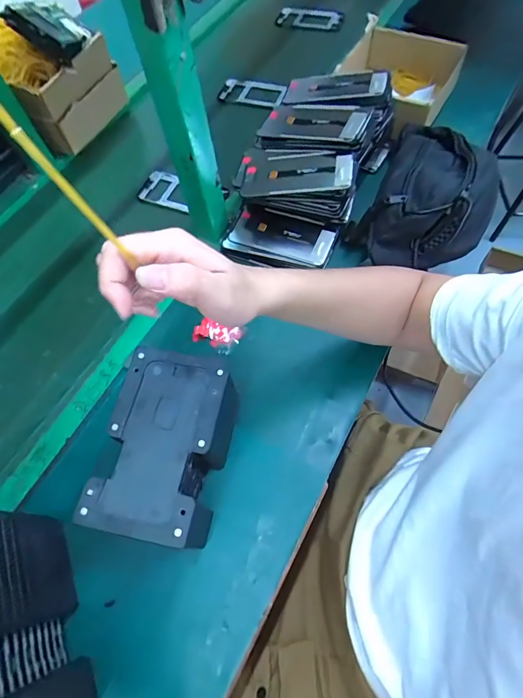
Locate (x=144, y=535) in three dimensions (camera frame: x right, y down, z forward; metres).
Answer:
(-0.107, 0.171, 0.355)

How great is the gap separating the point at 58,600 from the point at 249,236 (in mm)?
528

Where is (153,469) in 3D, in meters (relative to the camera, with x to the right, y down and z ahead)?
(-0.108, 0.121, 0.388)

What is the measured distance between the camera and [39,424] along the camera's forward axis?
522mm

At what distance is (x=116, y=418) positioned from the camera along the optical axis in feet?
1.332

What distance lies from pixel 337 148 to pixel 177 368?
15.05 inches

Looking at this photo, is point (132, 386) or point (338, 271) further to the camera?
point (132, 386)

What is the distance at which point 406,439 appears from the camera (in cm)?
61.0

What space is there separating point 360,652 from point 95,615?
0.955 ft

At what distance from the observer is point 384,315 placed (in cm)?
40.7

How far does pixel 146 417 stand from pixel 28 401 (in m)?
0.248

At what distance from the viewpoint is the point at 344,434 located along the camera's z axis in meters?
0.475

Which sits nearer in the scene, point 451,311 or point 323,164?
point 451,311

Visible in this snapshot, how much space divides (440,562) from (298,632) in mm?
292

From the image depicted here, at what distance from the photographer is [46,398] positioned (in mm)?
541

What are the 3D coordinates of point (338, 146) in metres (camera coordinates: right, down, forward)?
(0.109, -0.284, 0.545)

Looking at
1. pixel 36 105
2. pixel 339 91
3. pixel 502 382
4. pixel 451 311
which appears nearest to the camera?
pixel 502 382

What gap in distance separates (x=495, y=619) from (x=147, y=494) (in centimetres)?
29.5

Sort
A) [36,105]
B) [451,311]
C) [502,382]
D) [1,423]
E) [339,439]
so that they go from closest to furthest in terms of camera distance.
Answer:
[502,382]
[451,311]
[339,439]
[1,423]
[36,105]

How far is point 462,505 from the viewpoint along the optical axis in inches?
12.88

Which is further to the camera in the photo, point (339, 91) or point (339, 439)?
point (339, 91)

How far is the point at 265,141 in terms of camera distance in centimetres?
59.4

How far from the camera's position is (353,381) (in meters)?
0.493
